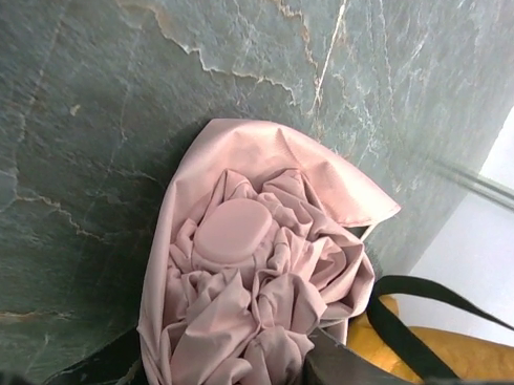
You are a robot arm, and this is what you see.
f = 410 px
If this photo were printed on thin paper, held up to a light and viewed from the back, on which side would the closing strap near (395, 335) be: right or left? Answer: Left.
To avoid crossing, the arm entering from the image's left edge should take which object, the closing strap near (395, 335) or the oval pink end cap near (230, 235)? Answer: The oval pink end cap.
